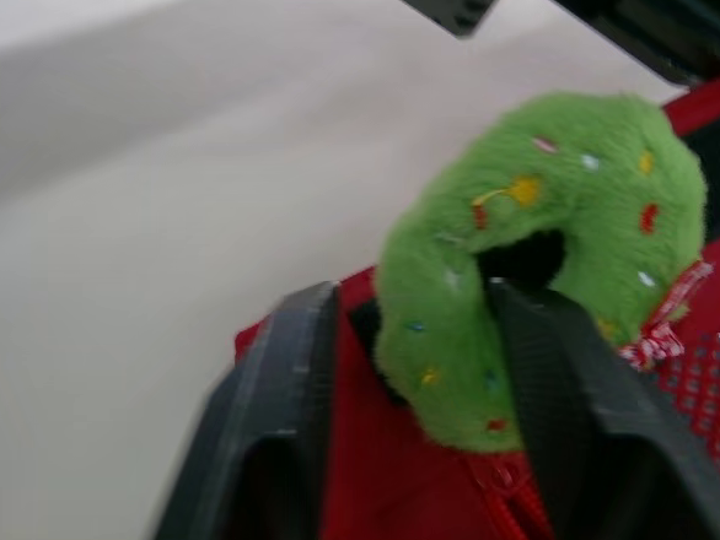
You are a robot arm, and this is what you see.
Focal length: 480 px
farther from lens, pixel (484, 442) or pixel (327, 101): pixel (327, 101)
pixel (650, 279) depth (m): 0.091
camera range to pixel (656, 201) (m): 0.090
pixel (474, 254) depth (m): 0.092
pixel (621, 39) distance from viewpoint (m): 0.108
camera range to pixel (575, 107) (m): 0.094
